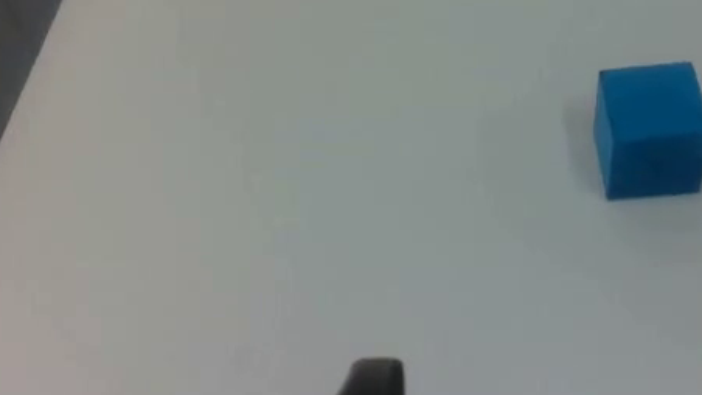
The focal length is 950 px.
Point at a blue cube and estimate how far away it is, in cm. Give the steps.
Position in the image: (653, 123)
Edges: (646, 67), (658, 195)
Size in the image = √((658 − 646)² + (195 − 67)²) = 129 px
Actual size ≈ 6.7 cm
Depth = focal length × actual size / size in the image = 950 × 6.7 / 129 = 49.3 cm
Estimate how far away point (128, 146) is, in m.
0.556
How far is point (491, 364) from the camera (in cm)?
44.8
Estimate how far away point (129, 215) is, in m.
0.523
